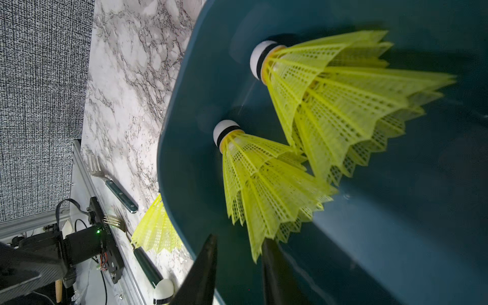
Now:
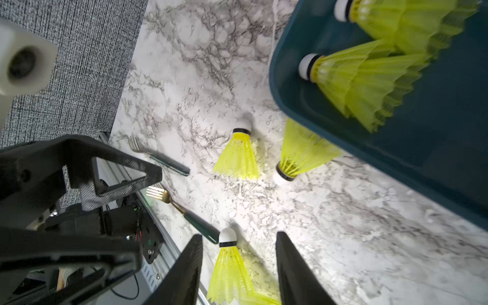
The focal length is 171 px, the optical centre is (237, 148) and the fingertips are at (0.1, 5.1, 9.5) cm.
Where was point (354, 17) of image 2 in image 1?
[267, 81]
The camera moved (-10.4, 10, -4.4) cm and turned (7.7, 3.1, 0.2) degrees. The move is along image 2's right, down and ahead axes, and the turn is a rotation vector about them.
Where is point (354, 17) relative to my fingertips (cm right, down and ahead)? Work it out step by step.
Match in image 1: (267, 81)
Lens distortion: small
With the camera's turn undone = (267, 81) rotated by (-7.7, -3.1, -0.2) degrees = (256, 107)
Shift in x = 256 − 354 = -98 px
Pixels from centre = 256 − 237 = 19 px
Depth = (focal length × move right − pixels from centre × move ahead) ÷ shift = (171 × (-10.4) − 19 × (-4.4)) ÷ (-98) = (-1778.4 − (-83.6)) ÷ (-98) = -1694.8 ÷ (-98) = 17.3 cm
Right of the camera ≈ 11.9 cm
Down from the camera ≈ -12.4 cm
Offset = (right, down, depth) − fingertips = (11.9, -12.4, 17.3) − (0.1, 5.1, 9.5) = (11.8, -17.5, 7.8) cm
If I closed now, would that point be between the fingertips? no
